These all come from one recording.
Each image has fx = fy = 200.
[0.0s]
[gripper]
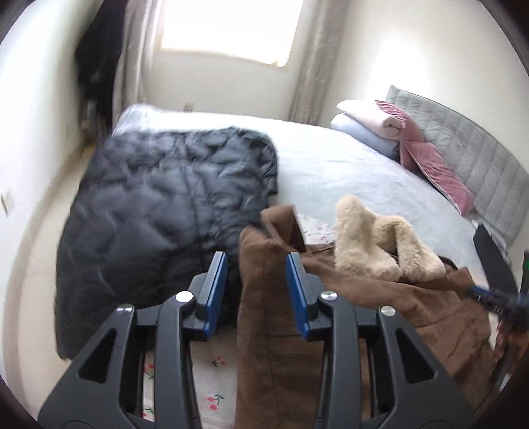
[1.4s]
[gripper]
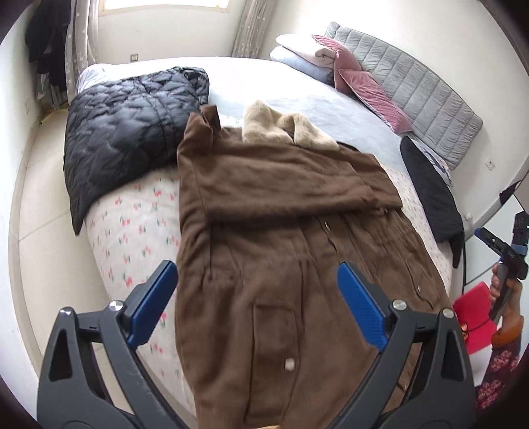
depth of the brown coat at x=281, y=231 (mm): 299
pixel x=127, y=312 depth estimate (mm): 63
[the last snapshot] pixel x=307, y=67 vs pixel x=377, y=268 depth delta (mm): 970
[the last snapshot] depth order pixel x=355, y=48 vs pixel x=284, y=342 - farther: pixel x=355, y=48
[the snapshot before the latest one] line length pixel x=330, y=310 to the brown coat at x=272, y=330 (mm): 63
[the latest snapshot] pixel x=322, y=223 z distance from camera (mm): 340
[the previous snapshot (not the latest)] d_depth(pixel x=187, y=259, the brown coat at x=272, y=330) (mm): 49
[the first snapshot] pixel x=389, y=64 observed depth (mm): 1341
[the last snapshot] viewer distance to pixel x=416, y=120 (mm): 1164
